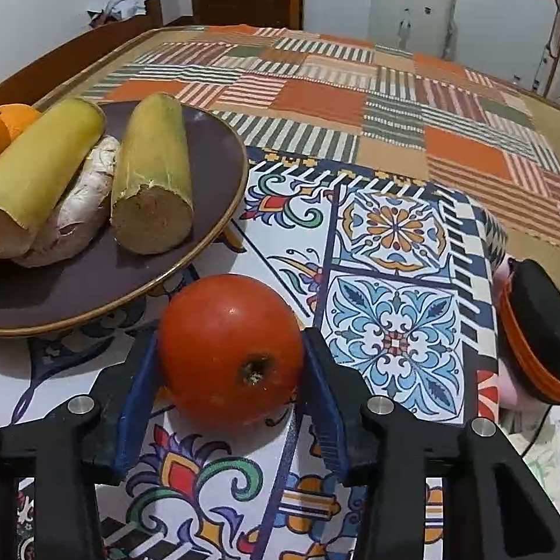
[request] Is the red tomato located at column 229, row 340 skinnier than 18mm?
[A] Yes
[B] No
[reply] B
[request] right or left: where does the red tomato located at column 229, row 340 have to go to get to the plate located at column 16, row 301?
[A] left
[B] right
[reply] A
